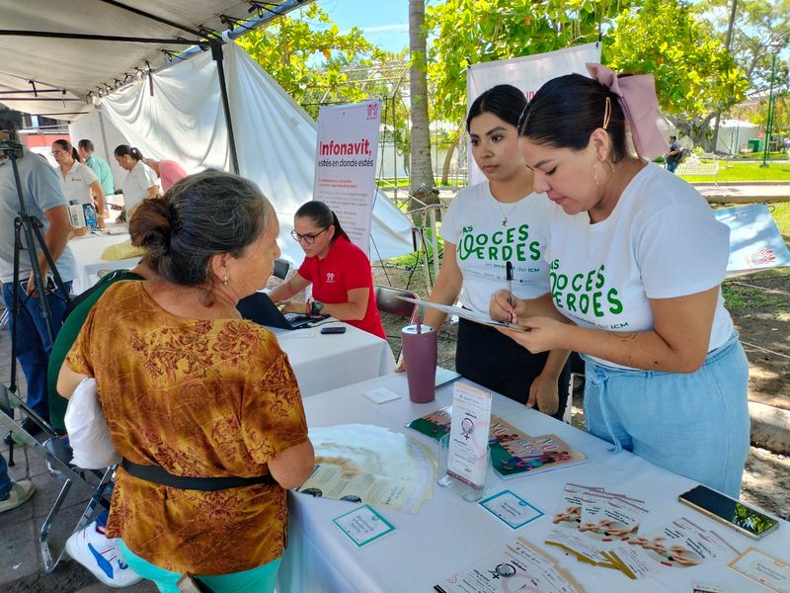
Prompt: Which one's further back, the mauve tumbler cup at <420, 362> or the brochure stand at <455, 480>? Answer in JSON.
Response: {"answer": "mauve tumbler cup"}

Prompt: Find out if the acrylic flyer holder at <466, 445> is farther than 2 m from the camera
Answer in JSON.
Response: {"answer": false}

